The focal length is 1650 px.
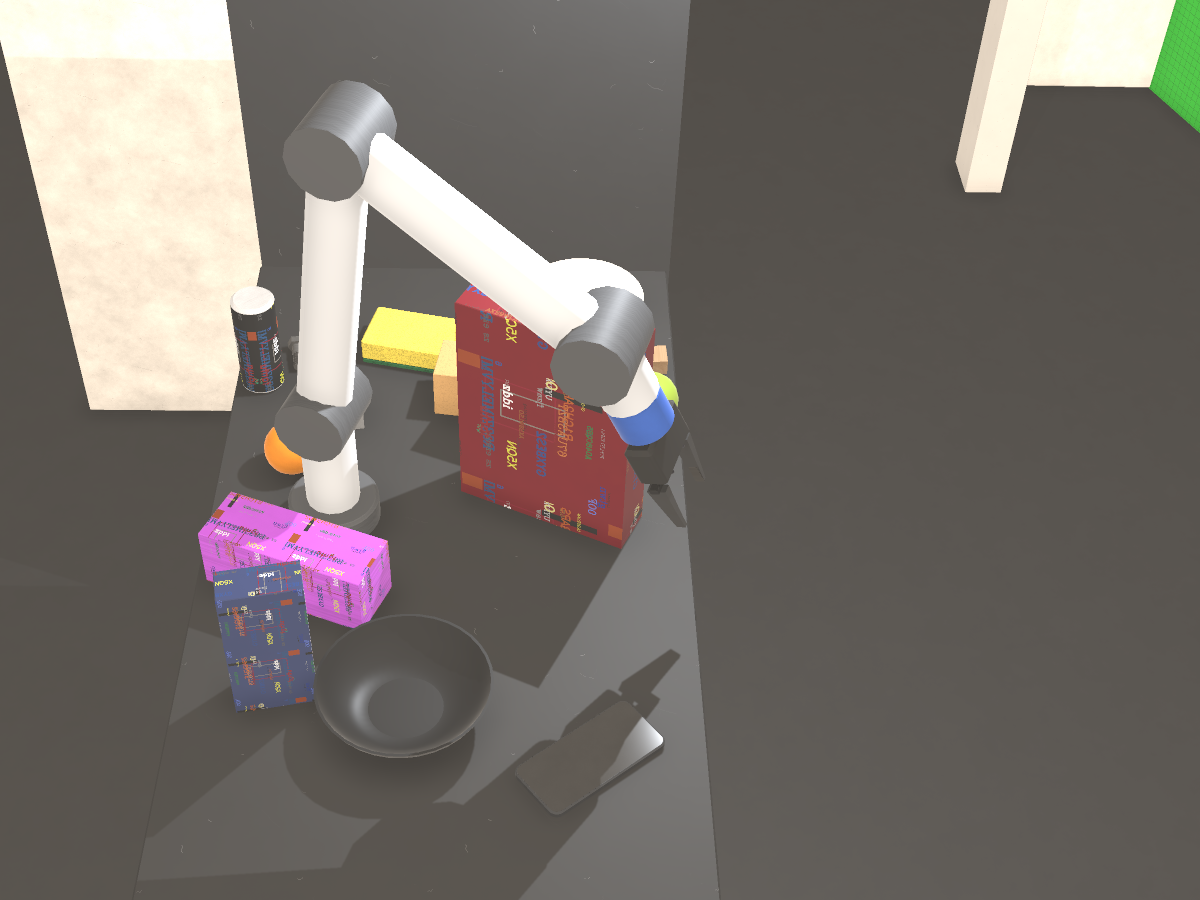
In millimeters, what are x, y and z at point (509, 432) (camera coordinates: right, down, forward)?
(-101, -20, 1845)

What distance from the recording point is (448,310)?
86.29 inches

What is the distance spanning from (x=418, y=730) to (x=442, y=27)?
904mm

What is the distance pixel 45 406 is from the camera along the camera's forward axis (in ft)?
11.04

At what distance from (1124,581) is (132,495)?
6.257ft

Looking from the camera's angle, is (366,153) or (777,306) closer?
(366,153)

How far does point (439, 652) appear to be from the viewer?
5.735 ft

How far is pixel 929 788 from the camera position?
9.062 feet

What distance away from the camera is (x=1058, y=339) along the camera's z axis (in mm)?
3632

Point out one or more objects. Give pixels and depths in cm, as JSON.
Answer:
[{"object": "sponge", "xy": [406, 339], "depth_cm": 209.1}]

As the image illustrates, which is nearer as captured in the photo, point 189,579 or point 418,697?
point 418,697

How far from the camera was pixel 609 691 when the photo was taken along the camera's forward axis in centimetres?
174.1

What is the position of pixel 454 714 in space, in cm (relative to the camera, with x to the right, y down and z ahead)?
(-15.1, 27.4, 170.5)

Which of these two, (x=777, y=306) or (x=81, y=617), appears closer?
(x=81, y=617)

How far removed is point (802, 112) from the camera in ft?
14.00

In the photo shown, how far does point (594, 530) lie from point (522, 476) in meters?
0.10

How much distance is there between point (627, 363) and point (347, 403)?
0.39 metres

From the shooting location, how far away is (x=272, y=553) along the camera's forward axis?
5.786 feet
